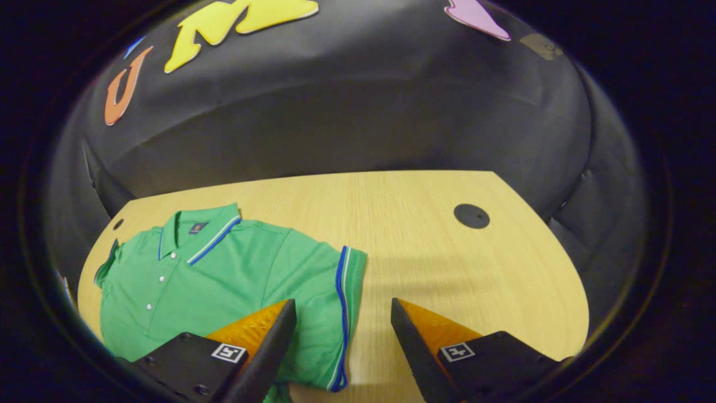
**Out of the table @ <429, 249> and the wall @ <342, 111>, which is closer in?**
the table

**Out of the green short-sleeved polo shirt @ <223, 274> and point <402, 71>, which is closer in?**
the green short-sleeved polo shirt @ <223, 274>

**Out of point <423, 115> and point <311, 250>, which is closer in?**
point <311, 250>

**Out of point <280, 204> and point <345, 222>, which is closer in?**
point <345, 222>

**Out of point <463, 251> and point <284, 295>, which is closer in?**
point <284, 295>

